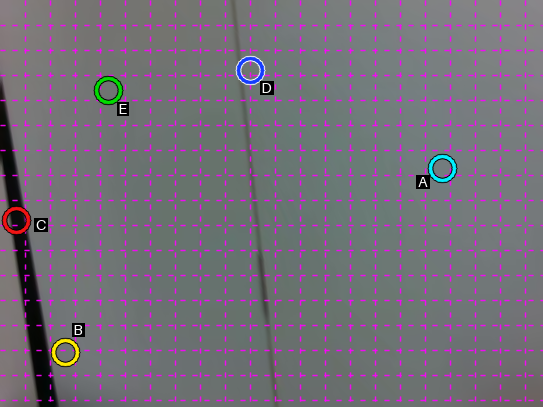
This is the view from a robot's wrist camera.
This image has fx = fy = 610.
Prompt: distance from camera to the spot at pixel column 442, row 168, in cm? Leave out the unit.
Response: 34.0

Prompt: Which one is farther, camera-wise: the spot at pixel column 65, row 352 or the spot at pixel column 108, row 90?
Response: spot at pixel column 65, row 352

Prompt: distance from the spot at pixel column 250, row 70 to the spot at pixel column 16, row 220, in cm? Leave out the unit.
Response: 44.0

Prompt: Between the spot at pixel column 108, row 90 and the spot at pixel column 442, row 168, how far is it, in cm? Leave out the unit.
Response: 34.6

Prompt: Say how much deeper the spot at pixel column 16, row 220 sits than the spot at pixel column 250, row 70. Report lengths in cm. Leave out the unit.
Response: 30.8

